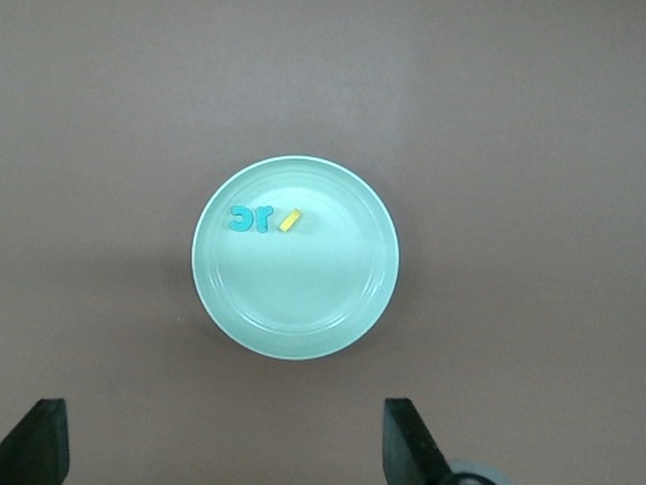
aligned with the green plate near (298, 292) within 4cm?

no

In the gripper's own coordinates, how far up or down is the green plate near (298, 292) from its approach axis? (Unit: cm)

5.4 down

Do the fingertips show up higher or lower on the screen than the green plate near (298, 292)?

lower

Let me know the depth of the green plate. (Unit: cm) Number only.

53.3

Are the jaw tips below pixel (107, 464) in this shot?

no

